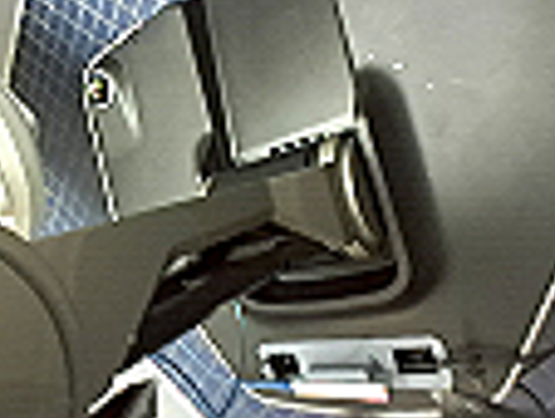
Let me know the depth of pixel column 282, row 95.
=> 53.2 cm.
How far away from the viewer does pixel column 508, row 27 sit?
=> 37.3 cm.
Please report the distance between the lens and pixel column 66, row 189.
=> 113.4 cm.
How far off is pixel column 144, row 71 from pixel column 400, row 233?
=> 39.8 cm.
Could you estimate how far pixel column 144, row 71 is from the camera?
=> 57.9 cm.
